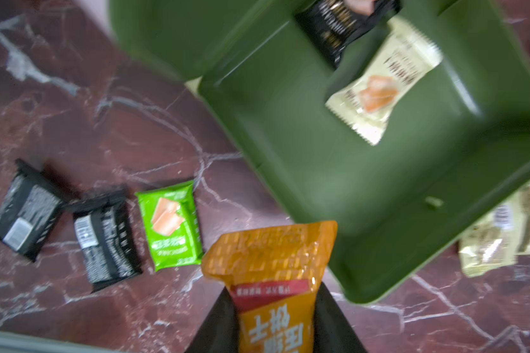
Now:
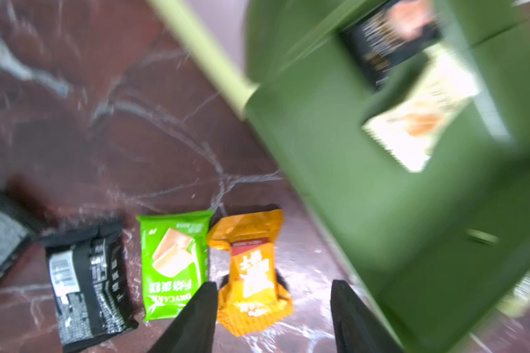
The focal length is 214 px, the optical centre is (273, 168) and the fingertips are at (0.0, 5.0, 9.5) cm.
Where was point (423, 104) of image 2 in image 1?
[380, 78]
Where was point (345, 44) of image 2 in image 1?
[303, 26]
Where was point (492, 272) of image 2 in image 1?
[429, 232]
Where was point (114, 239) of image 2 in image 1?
[120, 207]
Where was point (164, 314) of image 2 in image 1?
[168, 264]
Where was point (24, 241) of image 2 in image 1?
[57, 208]
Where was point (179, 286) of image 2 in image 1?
[175, 242]
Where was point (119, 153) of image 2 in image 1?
[119, 139]
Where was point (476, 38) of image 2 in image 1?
[438, 5]
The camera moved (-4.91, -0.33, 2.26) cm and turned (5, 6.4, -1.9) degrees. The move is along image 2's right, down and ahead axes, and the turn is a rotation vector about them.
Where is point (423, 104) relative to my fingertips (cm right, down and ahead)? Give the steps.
Match in image 1: (380, 78)
Lens distortion: small
Without the rotation = (380, 78) rotated by (-5, -6.4, 1.9) degrees = (351, 106)
Disparity in x = 351 - 423 = -72 px
Pixels from centre = 351 - 273 = 78 px
Depth = (focal length * move right - pixels from centre * move ahead) / disparity = (214 * (-4.91) - 78 * 2.26) / (-72) = (-1050.74 - 176.28) / (-72) = -1227.02 / (-72) = 17.0 cm
Right of the camera: about 11.9 cm
Down from the camera: about -4.8 cm
From the fingertips = (right, down, depth) - fingertips = (11.9, -4.8, 17.0) - (0.0, 5.0, 9.5) = (11.9, -9.8, 7.5) cm
Between the fingers? no
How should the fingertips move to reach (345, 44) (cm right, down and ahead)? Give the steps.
Match in image 1: (303, 26)
Lens distortion: small
Without the rotation = (303, 26) rotated by (-5, -6.4, 1.9) degrees = (282, 53)
Disparity in x = 282 - 345 = -63 px
Pixels from centre = 282 - 273 = 9 px
Depth = (focal length * move right - pixels from centre * move ahead) / disparity = (214 * (-4.91) - 9 * 2.26) / (-63) = (-1050.74 - 20.34) / (-63) = -1071.08 / (-63) = 17.0 cm
Right of the camera: about 5.7 cm
Down from the camera: about -9.2 cm
From the fingertips = (right, down, depth) - fingertips = (5.7, -9.2, 17.0) - (0.0, 5.0, 9.5) = (5.7, -14.2, 7.5) cm
Between the fingers? no
